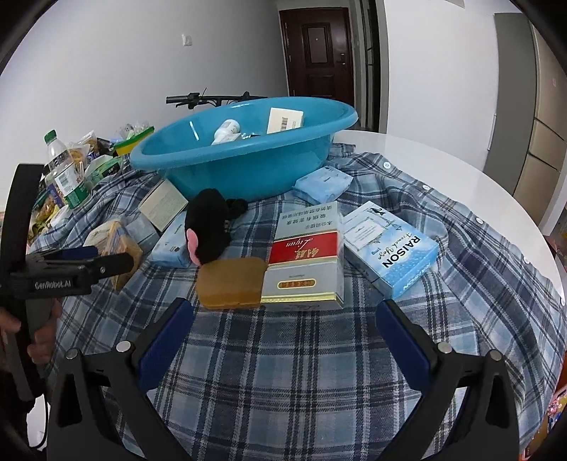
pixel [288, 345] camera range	5.6 inches
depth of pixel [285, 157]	8.7 inches
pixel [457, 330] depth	4.5 inches
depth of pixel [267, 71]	92.6 inches
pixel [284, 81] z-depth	125.9 inches
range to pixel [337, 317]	6.0 inches
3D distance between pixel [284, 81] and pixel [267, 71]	40.7 inches
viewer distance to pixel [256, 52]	75.0 inches
